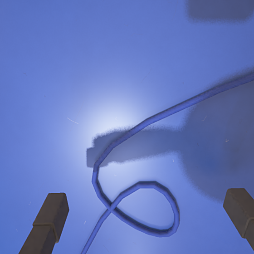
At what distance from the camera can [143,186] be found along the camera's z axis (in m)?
0.126

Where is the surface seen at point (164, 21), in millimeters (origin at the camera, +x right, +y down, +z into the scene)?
(21, -60, 102)

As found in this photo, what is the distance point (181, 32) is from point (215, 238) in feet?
0.466

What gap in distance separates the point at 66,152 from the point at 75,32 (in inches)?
3.17

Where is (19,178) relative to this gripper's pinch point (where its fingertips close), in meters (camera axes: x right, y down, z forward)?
(-0.097, 0.000, 0.044)

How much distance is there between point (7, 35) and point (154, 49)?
95mm

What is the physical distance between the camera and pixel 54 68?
0.387ft

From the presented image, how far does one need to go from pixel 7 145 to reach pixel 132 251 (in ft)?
0.424

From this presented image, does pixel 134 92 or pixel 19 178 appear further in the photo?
pixel 19 178

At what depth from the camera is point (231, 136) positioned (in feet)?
0.368

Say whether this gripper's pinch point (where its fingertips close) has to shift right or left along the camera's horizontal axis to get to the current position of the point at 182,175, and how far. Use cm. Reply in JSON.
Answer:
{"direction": "right", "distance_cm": 2.7}

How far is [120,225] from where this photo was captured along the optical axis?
142 mm

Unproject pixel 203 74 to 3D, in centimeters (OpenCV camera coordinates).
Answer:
(4.5, -3.1, 10.6)

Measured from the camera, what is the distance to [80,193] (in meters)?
0.140

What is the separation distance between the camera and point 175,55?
106 millimetres

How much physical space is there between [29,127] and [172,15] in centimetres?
11.9

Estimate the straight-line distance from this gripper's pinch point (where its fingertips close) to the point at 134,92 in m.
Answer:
0.064

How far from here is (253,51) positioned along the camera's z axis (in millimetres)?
99

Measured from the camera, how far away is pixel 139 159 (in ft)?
0.411

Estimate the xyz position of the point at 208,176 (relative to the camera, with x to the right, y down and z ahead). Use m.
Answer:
(0.055, 0.033, 0.121)

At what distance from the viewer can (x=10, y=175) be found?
146mm

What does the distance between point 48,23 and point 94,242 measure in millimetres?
166
